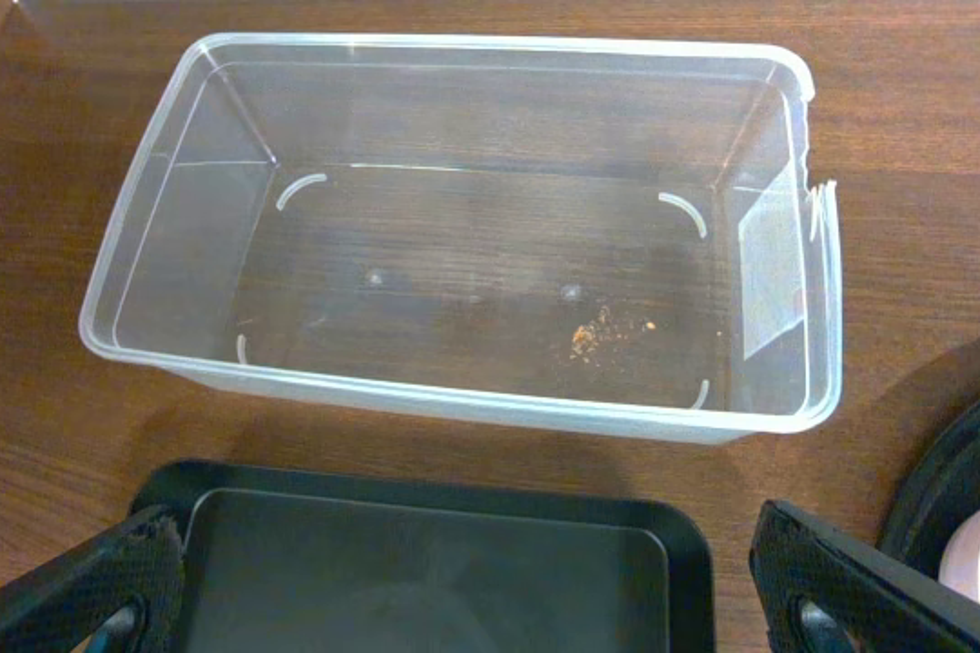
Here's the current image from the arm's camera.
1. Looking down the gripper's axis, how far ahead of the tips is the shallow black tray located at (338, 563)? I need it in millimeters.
146
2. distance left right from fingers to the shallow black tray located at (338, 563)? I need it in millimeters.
left 69
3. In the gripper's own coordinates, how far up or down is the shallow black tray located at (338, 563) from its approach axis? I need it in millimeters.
down 169
